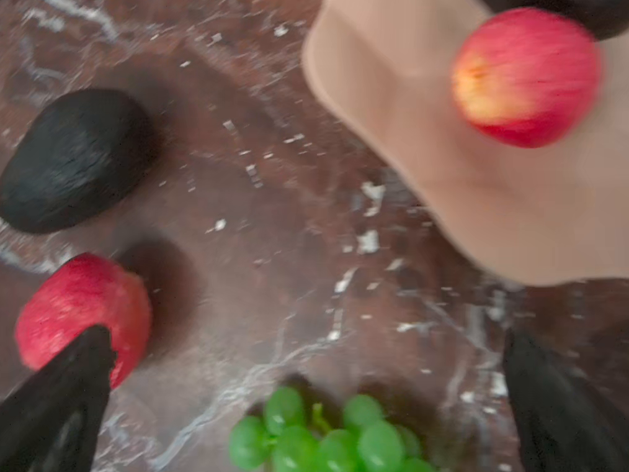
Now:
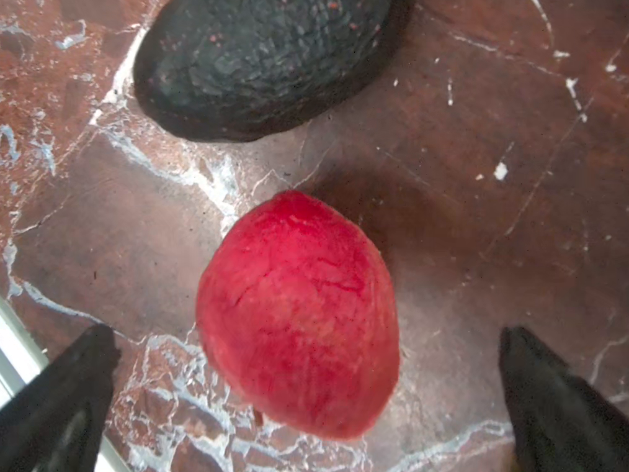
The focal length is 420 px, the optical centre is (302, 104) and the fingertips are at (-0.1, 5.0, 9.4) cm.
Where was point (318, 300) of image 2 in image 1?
[73, 302]
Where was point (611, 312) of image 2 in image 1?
[283, 298]
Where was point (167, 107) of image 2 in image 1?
[5, 213]
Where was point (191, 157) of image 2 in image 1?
[46, 252]
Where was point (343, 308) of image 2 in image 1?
[89, 303]
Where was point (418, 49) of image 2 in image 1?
[173, 162]
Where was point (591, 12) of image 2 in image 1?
[256, 128]
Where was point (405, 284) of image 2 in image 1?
[171, 308]
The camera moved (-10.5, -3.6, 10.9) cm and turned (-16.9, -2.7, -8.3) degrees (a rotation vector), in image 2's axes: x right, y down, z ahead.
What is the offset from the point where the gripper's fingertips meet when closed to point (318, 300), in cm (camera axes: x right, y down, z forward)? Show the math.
Match in image 1: (73, 302)
Lens distortion: small
Without the rotation = (73, 302) rotated by (16.9, 2.7, 8.3) degrees = (99, 134)
Shift in x = 99 - 318 = -219 px
Pixels from centre = 99 - 302 = -203 px
Depth = (focal length * move right - pixels from centre * move ahead) / shift = (420 * (-10.5) - (-203) * 10.9) / (-219) = (-4410 - (-2212.7)) / (-219) = -2197.3 / (-219) = 10.0 cm
Right of the camera ≈ 0.4 cm
Down from the camera ≈ 4.4 cm
Offset = (right, down, depth) - fingertips = (0.4, 4.4, 10.0) - (-0.1, 5.0, 9.4) = (0.5, -0.6, 0.6) cm
Between the fingers? maybe
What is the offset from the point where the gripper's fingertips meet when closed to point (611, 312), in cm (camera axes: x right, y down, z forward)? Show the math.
Match in image 1: (283, 298)
Lens distortion: small
Without the rotation = (283, 298) rotated by (16.9, 2.7, 8.3) degrees = (287, 159)
Shift in x = 287 - 611 = -324 px
Pixels from centre = 287 - 302 = -15 px
Depth = (focal length * move right - pixels from centre * move ahead) / shift = (420 * (-10.5) - (-15) * 10.9) / (-324) = (-4410 - (-163.5)) / (-324) = -4246.5 / (-324) = 13.1 cm
Right of the camera ≈ 9.7 cm
Down from the camera ≈ 6.1 cm
Offset = (right, down, depth) - fingertips = (9.7, 6.1, 13.1) - (-0.1, 5.0, 9.4) = (9.8, 1.1, 3.7) cm
Between the fingers? no
